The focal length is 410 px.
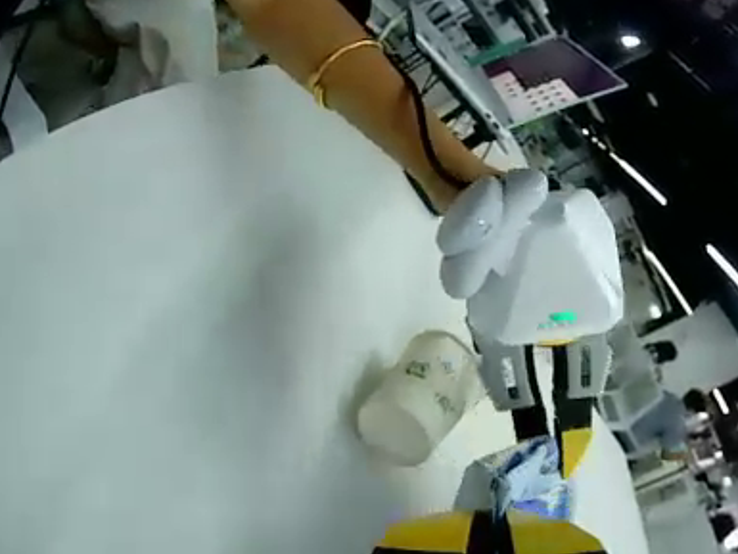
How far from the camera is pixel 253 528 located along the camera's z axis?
0.174 m

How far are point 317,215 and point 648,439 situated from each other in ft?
10.381

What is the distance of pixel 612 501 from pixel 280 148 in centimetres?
84.5

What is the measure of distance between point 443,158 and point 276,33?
175 mm

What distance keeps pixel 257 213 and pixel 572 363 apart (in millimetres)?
252

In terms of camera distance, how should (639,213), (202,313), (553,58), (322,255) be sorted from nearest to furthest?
1. (202,313)
2. (322,255)
3. (553,58)
4. (639,213)

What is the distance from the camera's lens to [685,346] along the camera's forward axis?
3.900 meters

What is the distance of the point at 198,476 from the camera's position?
17.2 cm

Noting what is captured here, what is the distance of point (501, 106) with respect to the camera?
711mm

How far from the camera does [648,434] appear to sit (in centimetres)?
235.7

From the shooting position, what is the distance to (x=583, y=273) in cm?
15.0

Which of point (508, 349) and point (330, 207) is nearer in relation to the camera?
point (508, 349)

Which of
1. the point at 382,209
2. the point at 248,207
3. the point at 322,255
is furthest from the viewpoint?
the point at 382,209

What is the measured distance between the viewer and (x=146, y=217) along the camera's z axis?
0.226m

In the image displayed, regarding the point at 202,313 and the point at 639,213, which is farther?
the point at 639,213

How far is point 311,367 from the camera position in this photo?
10.75 inches

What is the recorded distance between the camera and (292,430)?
231mm

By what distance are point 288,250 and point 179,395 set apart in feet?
0.511

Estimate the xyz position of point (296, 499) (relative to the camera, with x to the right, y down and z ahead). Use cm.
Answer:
(-4.8, 12.0, 20.3)

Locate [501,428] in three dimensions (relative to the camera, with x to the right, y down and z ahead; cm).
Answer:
(15.0, 17.7, 43.2)

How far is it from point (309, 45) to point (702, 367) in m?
5.512

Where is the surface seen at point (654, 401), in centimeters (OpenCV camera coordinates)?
(205.6, 89.3, 233.8)

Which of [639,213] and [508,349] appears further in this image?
[639,213]
